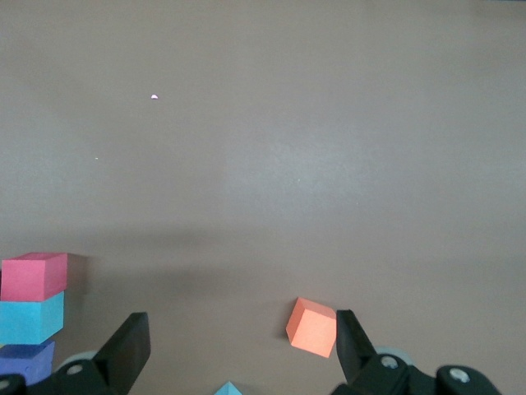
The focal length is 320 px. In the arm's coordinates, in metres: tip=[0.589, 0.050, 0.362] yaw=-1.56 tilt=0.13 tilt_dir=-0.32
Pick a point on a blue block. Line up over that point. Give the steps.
Blue block: at (28, 322)
Spot straight below the gripper: (247, 235)
Error right in the image ≈ -0.312 m
Error up in the image ≈ -0.111 m
Image right, in the arm's axes = (cos(yaw), sin(yaw)) = (cos(-1.56), sin(-1.56)) = (0.011, -1.000)
Image up, in the arm's axes = (-sin(yaw), cos(yaw)) = (1.000, 0.011)
Move = error right · image right + error up · image up = -0.312 · (0.011, -1.000) + (-0.111) · (1.000, 0.011) = (-0.114, 0.311) m
New position = tip + move = (0.589, 0.050) + (-0.114, 0.311) = (0.475, 0.361) m
Length of the move = √((-0.114)² + 0.311²) = 0.331 m
Already lined up (within 0.02 m)? 0.331 ≥ 0.02, so no
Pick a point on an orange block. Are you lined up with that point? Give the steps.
Orange block: at (311, 327)
Spot straight below the gripper: (247, 235)
Error right in the image ≈ 0.094 m
Error up in the image ≈ -0.134 m
Image right, in the arm's axes = (cos(yaw), sin(yaw)) = (cos(-1.56), sin(-1.56)) = (0.011, -1.000)
Image up, in the arm's axes = (-sin(yaw), cos(yaw)) = (1.000, 0.011)
Move = error right · image right + error up · image up = 0.094 · (0.011, -1.000) + (-0.134) · (1.000, 0.011) = (-0.133, -0.095) m
New position = tip + move = (0.589, 0.050) + (-0.133, -0.095) = (0.456, -0.045) m
Length of the move = √((-0.133)² + (-0.095)²) = 0.163 m
Lined up (within 0.02 m)? 0.163 ≥ 0.02, so no
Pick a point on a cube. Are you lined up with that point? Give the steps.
Cube: at (34, 276)
Spot straight below the gripper: (247, 235)
Error right in the image ≈ -0.303 m
Error up in the image ≈ -0.044 m
Image right, in the arm's axes = (cos(yaw), sin(yaw)) = (cos(-1.56), sin(-1.56)) = (0.011, -1.000)
Image up, in the arm's axes = (-sin(yaw), cos(yaw)) = (1.000, 0.011)
Move = error right · image right + error up · image up = -0.303 · (0.011, -1.000) + (-0.044) · (1.000, 0.011) = (-0.047, 0.303) m
New position = tip + move = (0.589, 0.050) + (-0.047, 0.303) = (0.542, 0.353) m
Length of the move = √((-0.047)² + 0.303²) = 0.307 m
Lined up (within 0.02 m)? 0.307 ≥ 0.02, so no
